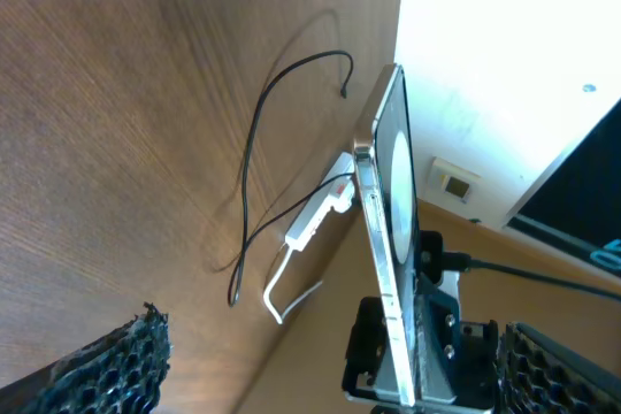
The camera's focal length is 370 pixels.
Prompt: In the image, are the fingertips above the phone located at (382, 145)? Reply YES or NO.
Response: NO.

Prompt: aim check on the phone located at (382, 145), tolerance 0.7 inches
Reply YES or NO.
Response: NO.

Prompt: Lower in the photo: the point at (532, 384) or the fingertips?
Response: The point at (532, 384).

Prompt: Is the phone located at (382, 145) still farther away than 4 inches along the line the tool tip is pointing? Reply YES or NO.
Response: NO.

